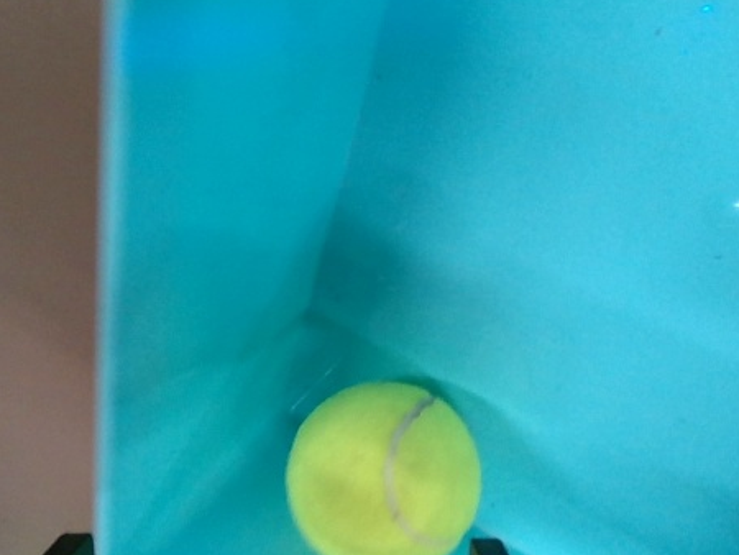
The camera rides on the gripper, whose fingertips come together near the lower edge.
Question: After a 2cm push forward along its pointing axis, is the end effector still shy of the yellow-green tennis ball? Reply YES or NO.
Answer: YES.

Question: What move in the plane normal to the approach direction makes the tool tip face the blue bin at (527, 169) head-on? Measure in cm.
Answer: right by 6.7, up by 10.0

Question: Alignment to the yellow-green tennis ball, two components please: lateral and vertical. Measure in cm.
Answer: right by 2.8, up by 0.9

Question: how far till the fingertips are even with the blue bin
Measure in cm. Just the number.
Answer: 2.7

